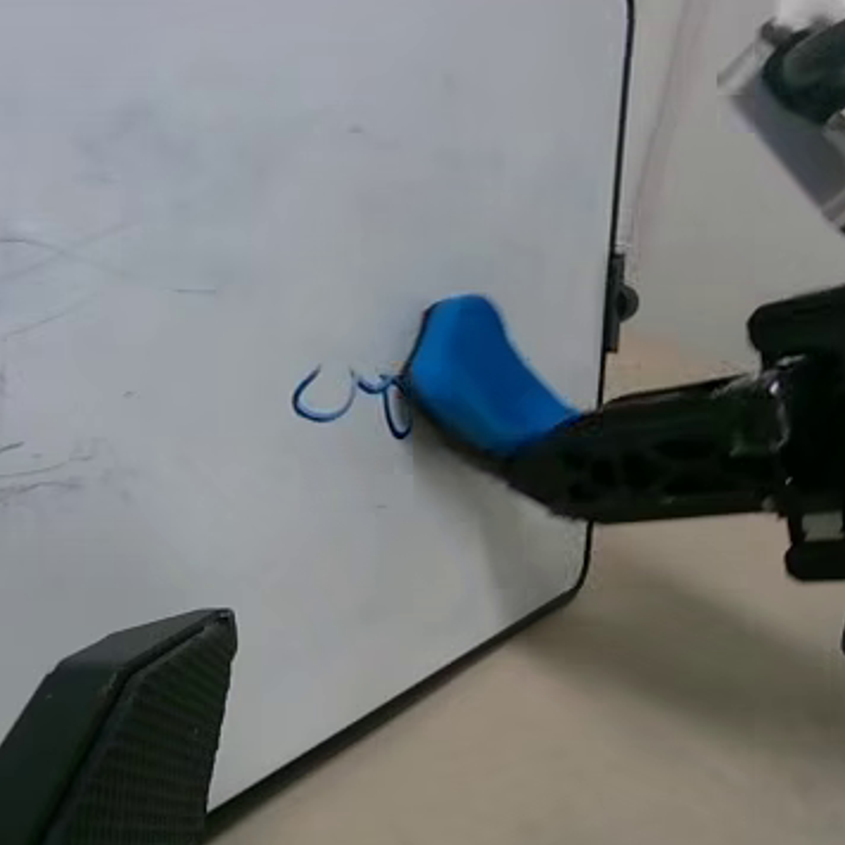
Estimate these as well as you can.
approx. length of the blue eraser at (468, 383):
4.0cm
